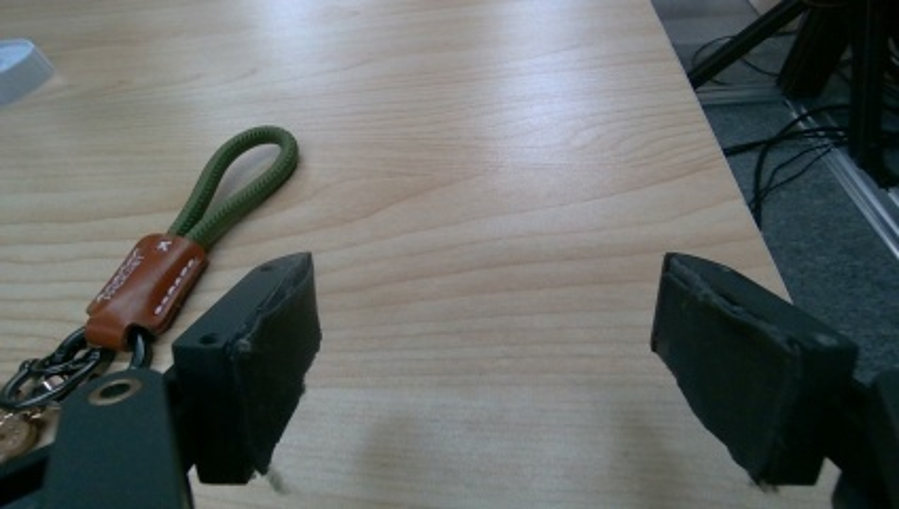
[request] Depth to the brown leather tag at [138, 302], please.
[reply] 5.5 inches.
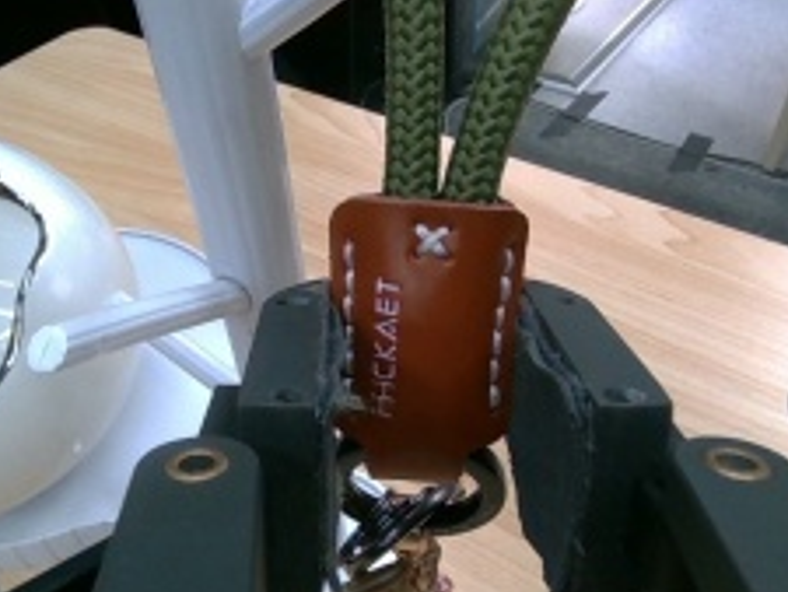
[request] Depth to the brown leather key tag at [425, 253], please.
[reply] 3.5 inches.
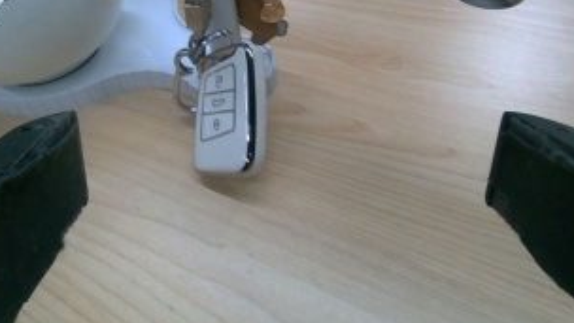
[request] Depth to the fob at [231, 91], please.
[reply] 8.7 inches.
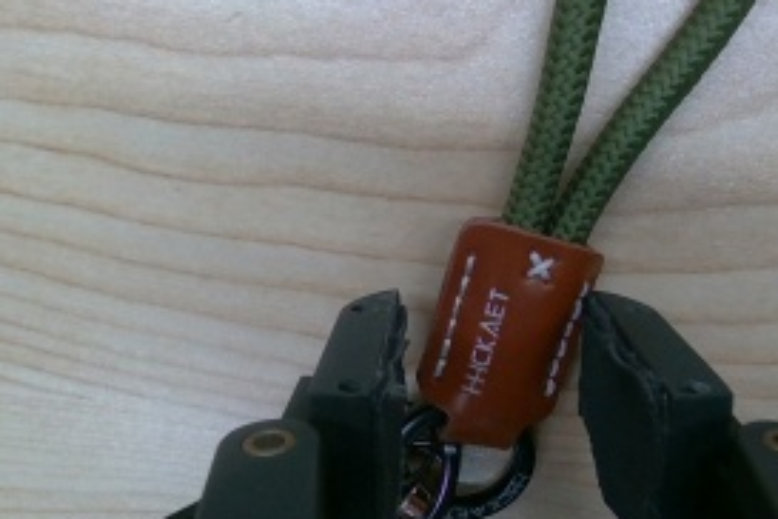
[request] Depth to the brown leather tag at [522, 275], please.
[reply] 3.3 inches.
